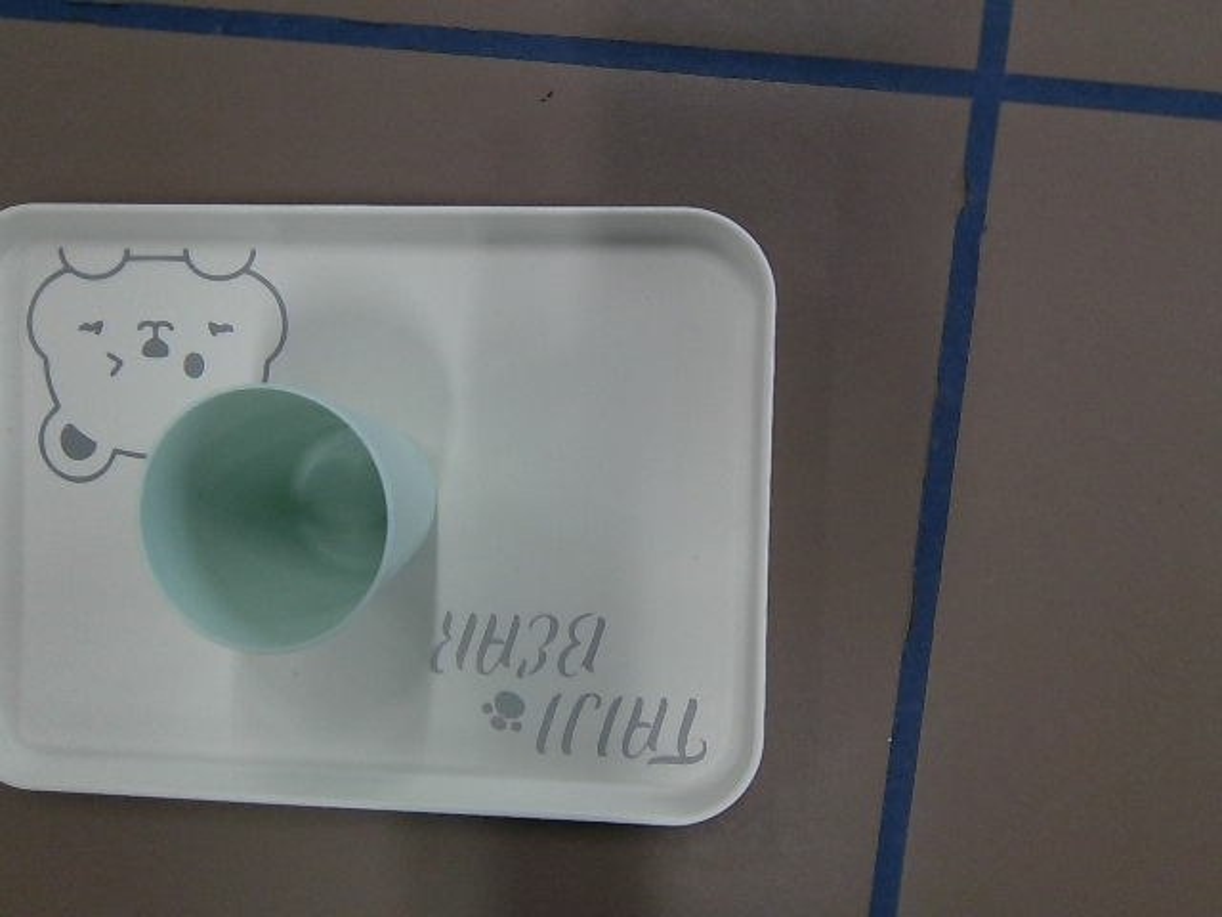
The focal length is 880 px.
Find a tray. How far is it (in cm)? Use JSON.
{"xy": [558, 663], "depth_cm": 32.8}
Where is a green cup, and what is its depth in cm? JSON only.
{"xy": [287, 505], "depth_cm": 32.4}
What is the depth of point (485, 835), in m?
0.333
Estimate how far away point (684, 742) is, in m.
0.325
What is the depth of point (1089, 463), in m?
0.316
